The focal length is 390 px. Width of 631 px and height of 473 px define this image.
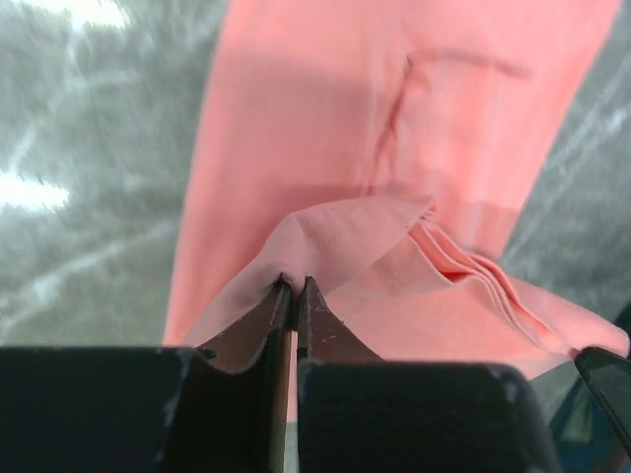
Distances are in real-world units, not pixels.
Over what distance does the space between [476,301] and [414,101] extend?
0.410ft

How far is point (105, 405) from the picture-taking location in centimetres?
3.1

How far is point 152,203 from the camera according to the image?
0.601 ft

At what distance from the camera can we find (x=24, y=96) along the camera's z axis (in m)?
0.149

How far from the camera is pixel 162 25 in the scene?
0.156 m

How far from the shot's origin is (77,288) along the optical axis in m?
0.186

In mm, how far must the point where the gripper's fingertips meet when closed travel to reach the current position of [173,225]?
80

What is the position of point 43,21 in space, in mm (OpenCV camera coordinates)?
(-101, -81, 143)

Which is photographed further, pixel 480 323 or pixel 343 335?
pixel 480 323

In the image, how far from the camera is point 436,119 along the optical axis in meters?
0.220

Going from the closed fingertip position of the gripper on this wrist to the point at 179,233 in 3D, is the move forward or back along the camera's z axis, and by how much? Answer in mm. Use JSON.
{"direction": "forward", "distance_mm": 44}

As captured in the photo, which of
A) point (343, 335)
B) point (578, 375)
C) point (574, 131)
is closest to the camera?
point (343, 335)

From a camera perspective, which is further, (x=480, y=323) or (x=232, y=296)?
(x=480, y=323)

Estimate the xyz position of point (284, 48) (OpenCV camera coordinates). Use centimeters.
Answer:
(-1.4, -8.8, 17.8)

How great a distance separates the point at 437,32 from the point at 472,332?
0.180 meters

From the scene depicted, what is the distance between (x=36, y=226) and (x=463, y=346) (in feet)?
0.817

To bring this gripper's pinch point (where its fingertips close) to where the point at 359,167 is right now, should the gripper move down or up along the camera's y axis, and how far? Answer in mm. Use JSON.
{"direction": "up", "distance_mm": 57}

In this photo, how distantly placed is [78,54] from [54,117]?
27mm

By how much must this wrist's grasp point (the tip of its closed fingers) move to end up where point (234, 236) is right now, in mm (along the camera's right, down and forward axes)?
(-35, -19, 51)

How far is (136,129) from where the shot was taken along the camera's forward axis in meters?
0.168

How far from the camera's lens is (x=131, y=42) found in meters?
0.155

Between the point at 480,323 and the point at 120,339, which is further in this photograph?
the point at 480,323

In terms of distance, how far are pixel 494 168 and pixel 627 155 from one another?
14.7 cm

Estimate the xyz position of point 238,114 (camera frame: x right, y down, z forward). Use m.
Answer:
(-0.036, -0.059, 0.182)

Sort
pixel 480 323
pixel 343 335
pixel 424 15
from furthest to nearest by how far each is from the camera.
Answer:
pixel 480 323
pixel 424 15
pixel 343 335

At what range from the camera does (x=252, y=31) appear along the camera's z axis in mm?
170

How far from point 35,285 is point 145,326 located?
55mm
